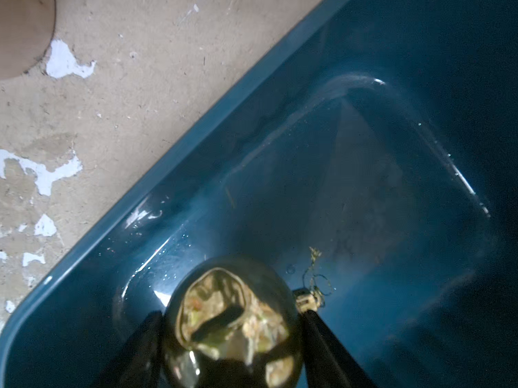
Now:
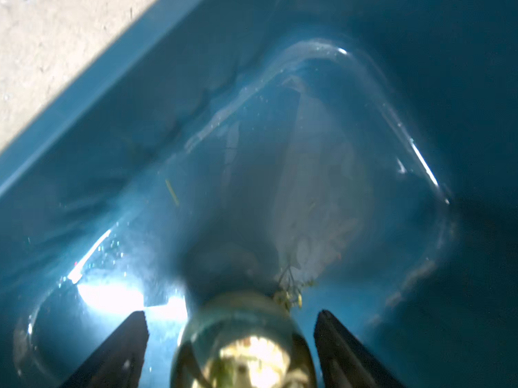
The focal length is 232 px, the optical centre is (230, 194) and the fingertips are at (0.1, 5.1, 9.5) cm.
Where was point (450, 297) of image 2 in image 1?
[488, 306]
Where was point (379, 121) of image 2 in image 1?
[416, 139]
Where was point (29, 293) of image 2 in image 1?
[123, 269]
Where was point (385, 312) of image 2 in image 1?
[422, 316]
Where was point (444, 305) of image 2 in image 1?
[482, 313]
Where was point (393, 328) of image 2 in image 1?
[429, 331]
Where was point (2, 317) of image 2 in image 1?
[106, 286]
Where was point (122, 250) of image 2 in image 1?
[189, 242]
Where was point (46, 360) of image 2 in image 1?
[131, 318]
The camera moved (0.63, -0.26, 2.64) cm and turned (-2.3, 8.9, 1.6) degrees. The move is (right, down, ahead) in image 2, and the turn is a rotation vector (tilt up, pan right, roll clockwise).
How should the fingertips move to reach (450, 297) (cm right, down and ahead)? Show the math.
Same point in image 1: (488, 306)
Lens distortion: small
Without the rotation = (488, 306) rotated by (2.3, -8.9, -1.6) degrees = (418, 275)
Disparity in x = 418 − 450 = -32 px
Pixels from centre = 418 − 230 = 188 px
Depth = (focal length × move right − pixels from centre × move ahead) ÷ disparity = (232 × 0.63 − 188 × 2.64) ÷ (-32) = (146.16 − 496.32) ÷ (-32) = -350.16 ÷ (-32) = 10.9 cm
Right of the camera ≈ 10.4 cm
Down from the camera ≈ 4.5 cm
From the fingertips = (right, down, depth) − fingertips = (10.4, 4.5, 10.9) − (0.1, 5.1, 9.5) = (10.3, -0.6, 1.4) cm
Between the fingers? no
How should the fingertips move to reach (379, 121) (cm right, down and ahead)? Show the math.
Same point in image 1: (416, 139)
Lens distortion: small
Without the rotation = (416, 139) rotated by (2.3, -8.9, -1.6) degrees = (363, 131)
Disparity in x = 363 − 379 = -16 px
Pixels from centre = 363 − 230 = 133 px
Depth = (focal length × move right − pixels from centre × move ahead) ÷ disparity = (232 × 0.63 − 133 × 2.64) ÷ (-16) = (146.16 − 351.12) ÷ (-16) = -204.96 ÷ (-16) = 12.8 cm
Right of the camera ≈ 8.3 cm
Down from the camera ≈ -3.7 cm
From the fingertips = (right, down, depth) − fingertips = (8.3, -3.7, 12.8) − (0.1, 5.1, 9.5) = (8.2, -8.8, 3.3) cm
Between the fingers? no
